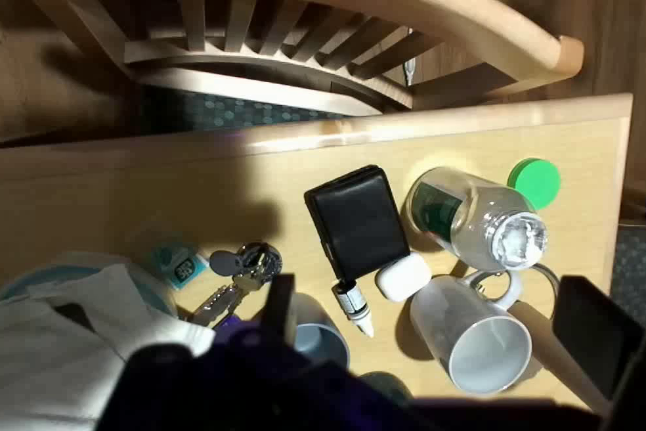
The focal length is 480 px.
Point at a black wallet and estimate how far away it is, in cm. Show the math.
Position in the image: (351, 204)
Edges: (341, 176), (376, 269)
Apparent span = sqrt((376 - 341)^2 + (269 - 176)^2) = 99 px
True span: about 10.9 cm
Distance from the camera = focal length * true span / apparent span = 480 * 10.9 / 99 = 52.8 cm
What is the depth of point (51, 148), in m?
0.45
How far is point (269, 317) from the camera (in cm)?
12.8
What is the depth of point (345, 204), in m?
0.50
